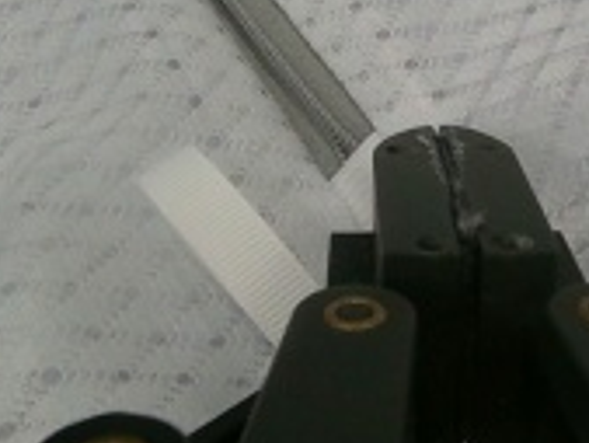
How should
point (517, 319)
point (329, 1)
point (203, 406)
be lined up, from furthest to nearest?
point (329, 1), point (203, 406), point (517, 319)

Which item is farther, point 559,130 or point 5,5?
point 5,5

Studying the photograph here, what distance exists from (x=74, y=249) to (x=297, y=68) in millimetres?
41

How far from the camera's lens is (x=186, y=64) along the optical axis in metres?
0.119

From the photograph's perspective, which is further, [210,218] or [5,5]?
[5,5]

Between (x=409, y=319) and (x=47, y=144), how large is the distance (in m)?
0.071

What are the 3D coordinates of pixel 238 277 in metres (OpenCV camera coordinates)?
(-0.007, 0.007, 0.096)

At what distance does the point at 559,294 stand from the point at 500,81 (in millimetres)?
41

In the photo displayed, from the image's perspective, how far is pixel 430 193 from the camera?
8.4 centimetres

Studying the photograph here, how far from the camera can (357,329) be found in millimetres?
67

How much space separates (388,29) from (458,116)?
2.1 cm

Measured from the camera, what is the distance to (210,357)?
9.6cm

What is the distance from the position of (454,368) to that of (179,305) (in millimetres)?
39

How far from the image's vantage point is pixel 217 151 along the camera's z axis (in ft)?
0.356

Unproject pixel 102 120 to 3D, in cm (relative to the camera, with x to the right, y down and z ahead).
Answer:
(-2.8, -1.5, 11.7)

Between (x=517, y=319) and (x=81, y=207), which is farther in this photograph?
(x=81, y=207)

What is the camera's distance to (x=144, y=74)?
0.119 meters

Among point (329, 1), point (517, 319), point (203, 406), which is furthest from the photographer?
point (329, 1)

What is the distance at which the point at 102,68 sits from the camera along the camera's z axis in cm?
12.3

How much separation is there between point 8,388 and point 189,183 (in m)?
0.033

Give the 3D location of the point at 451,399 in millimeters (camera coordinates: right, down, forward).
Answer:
(16, 18, 77)

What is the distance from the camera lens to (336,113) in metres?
0.108

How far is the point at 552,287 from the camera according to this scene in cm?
7.2
